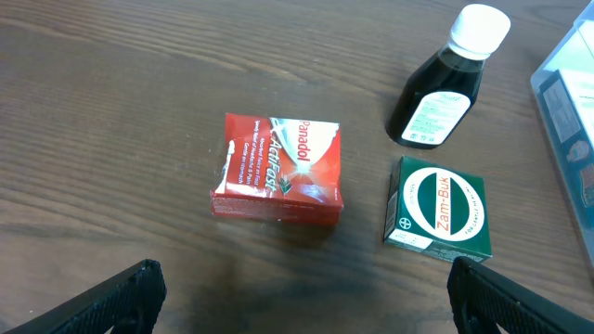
> If x were measured leftward from the right edge, which of the green Zam-Buk box at (436, 213) and the image centre would have the higher x, the object or the centre?
The centre
> Would the horizontal pixel coordinate of the centre be smaller than that of the dark bottle at (440, 92)?
Yes
> Suppose the green Zam-Buk box at (436, 213) gets flicked horizontally so it crosses the whole picture before leaving. Does it go left or right?
Left
> Which of the white cap at (481, 26) or the dark bottle at (440, 92) sits with a smaller gap to the image's lower border?
The dark bottle
